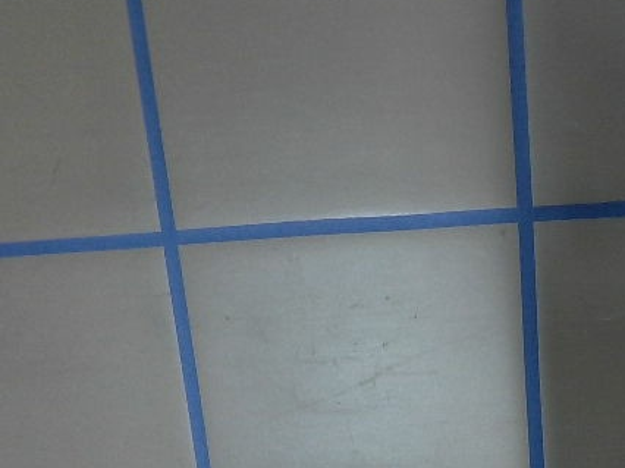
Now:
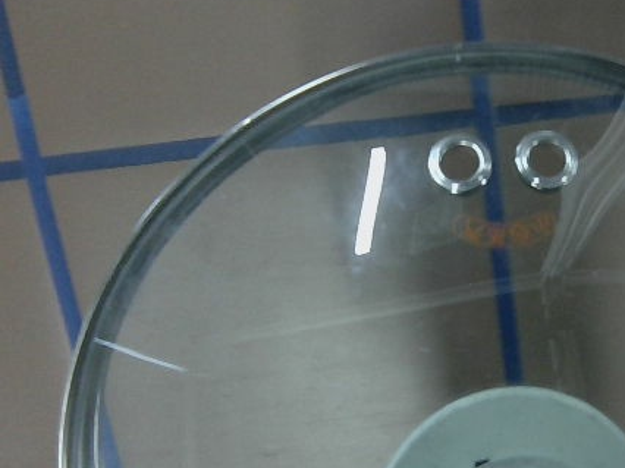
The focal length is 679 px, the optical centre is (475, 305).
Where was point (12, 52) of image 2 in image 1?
out of view
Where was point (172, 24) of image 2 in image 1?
out of view
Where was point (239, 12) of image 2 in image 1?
out of view
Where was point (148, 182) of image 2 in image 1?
out of view
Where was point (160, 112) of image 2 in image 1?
out of view
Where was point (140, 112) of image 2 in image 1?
out of view
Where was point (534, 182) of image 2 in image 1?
out of view
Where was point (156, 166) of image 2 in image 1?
out of view
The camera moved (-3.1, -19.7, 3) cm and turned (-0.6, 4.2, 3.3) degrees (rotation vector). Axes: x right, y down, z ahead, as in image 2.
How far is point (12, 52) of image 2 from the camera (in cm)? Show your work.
Match in image 1: out of view, so can't triangulate
Depth: about 34.5 cm
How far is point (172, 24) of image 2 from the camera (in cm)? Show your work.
Match in image 1: out of view, so can't triangulate
Depth: about 34.7 cm
